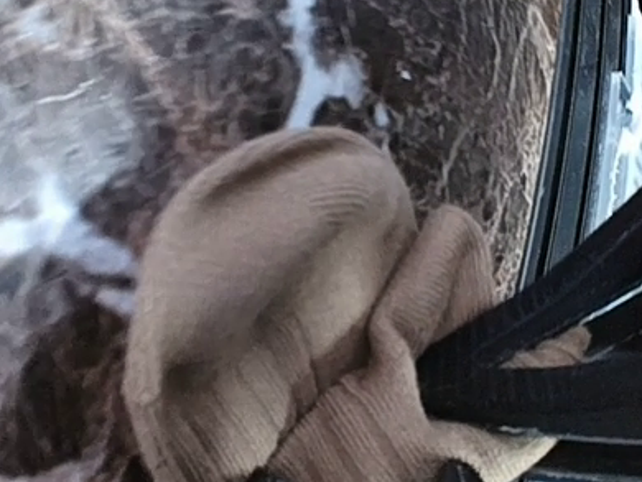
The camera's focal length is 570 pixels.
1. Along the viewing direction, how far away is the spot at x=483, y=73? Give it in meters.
About 0.147 meters
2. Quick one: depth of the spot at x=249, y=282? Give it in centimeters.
About 9.0 centimeters
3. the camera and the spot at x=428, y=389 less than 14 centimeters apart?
Yes
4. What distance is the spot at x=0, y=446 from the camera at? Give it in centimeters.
About 6.8 centimeters
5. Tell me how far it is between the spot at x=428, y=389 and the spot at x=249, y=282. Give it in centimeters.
About 4.3 centimeters
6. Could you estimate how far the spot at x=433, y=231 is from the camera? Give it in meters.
About 0.122 meters
